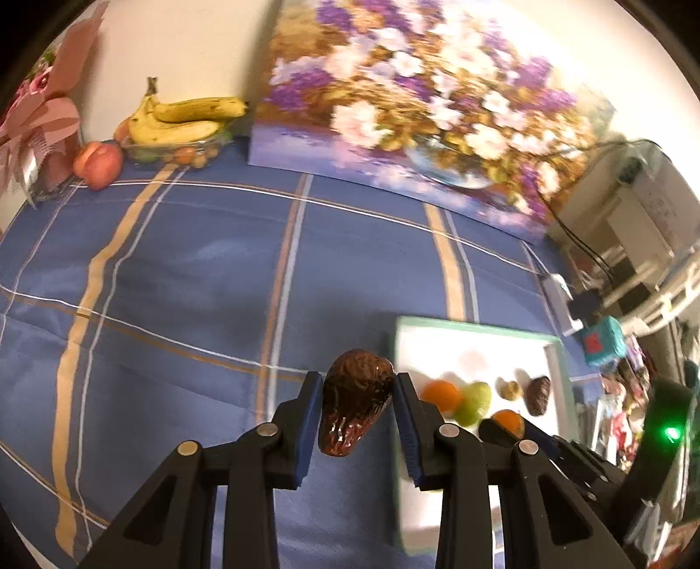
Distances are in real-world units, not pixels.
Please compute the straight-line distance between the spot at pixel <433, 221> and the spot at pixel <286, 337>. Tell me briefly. Looks like 28.6 centimetres.
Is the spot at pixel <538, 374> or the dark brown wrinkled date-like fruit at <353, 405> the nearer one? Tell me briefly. The dark brown wrinkled date-like fruit at <353, 405>.
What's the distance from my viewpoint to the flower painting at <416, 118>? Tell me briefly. About 30.5 centimetres.
